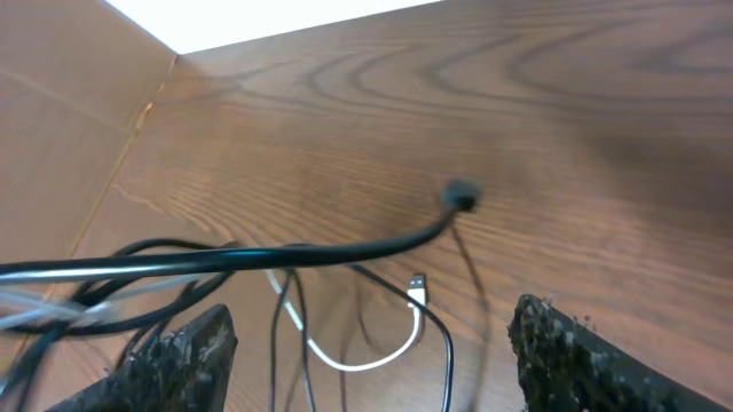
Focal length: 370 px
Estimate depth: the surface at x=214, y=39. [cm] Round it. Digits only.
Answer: 74
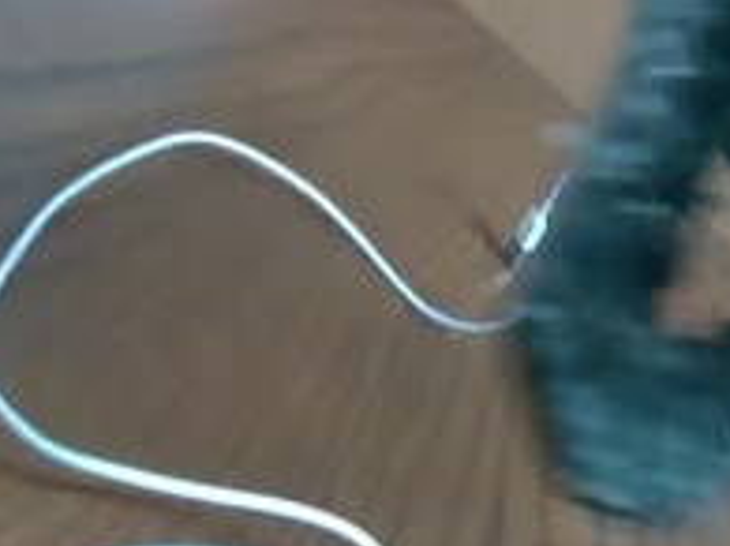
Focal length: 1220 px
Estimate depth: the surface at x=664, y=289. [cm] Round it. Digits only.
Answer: 8
